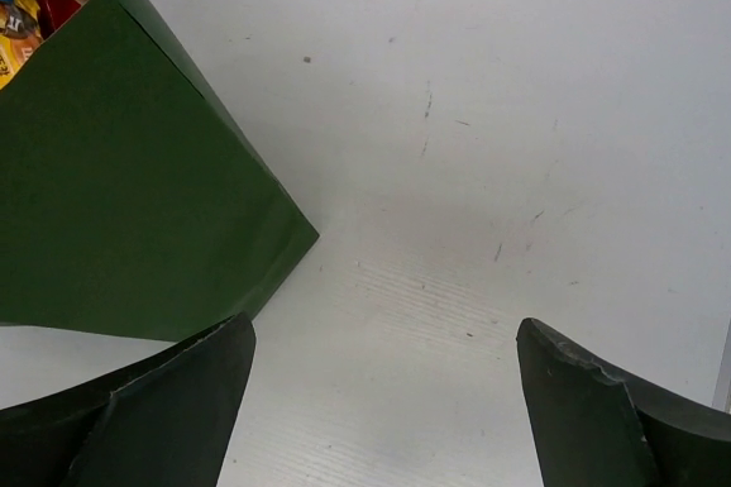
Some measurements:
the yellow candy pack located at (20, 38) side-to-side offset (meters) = 0.120 left
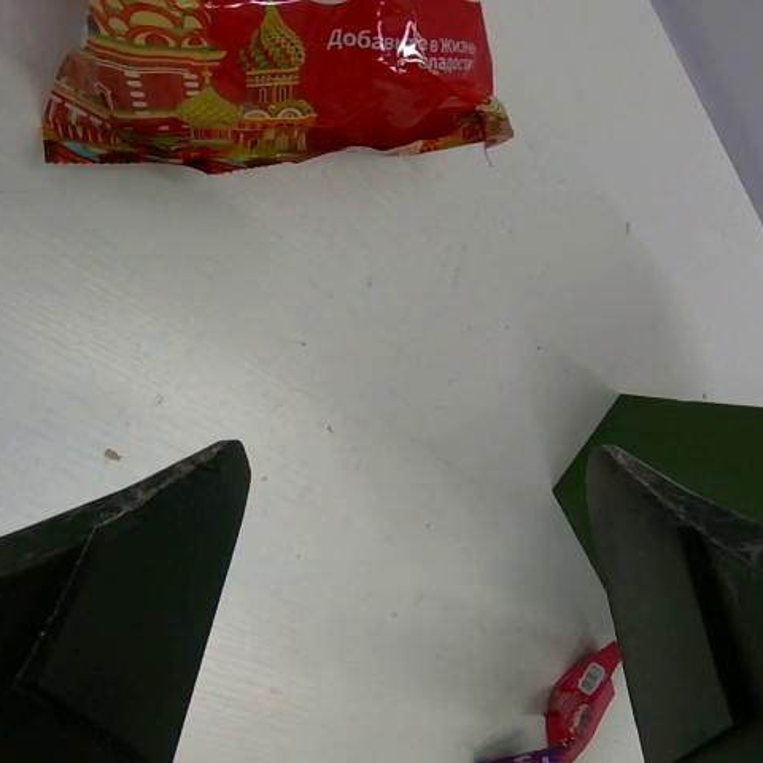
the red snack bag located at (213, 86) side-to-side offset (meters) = 0.076 left
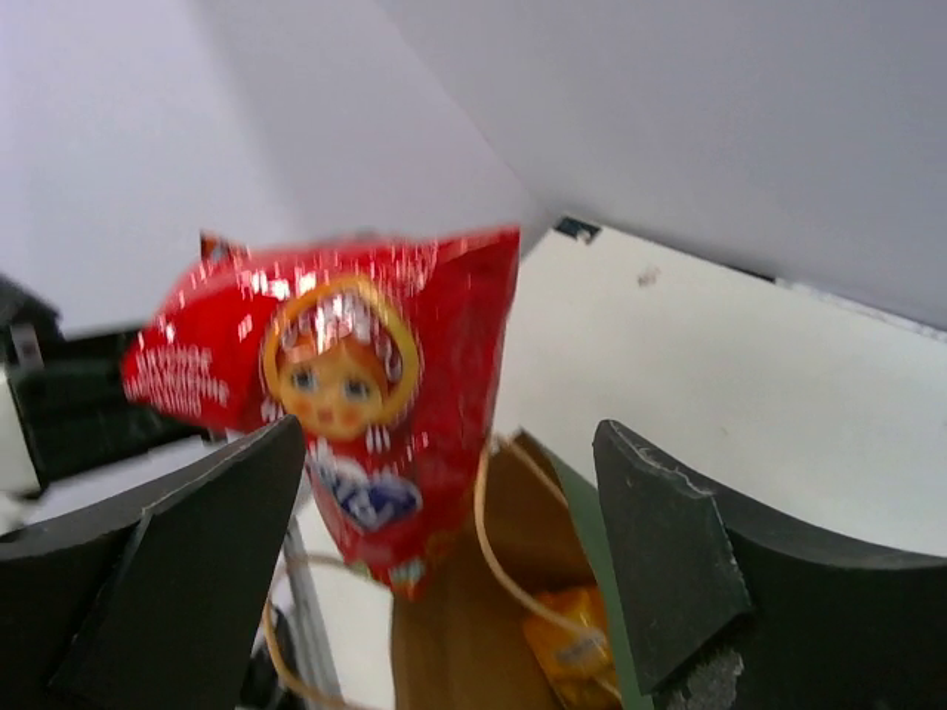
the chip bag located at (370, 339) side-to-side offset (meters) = 0.034 left
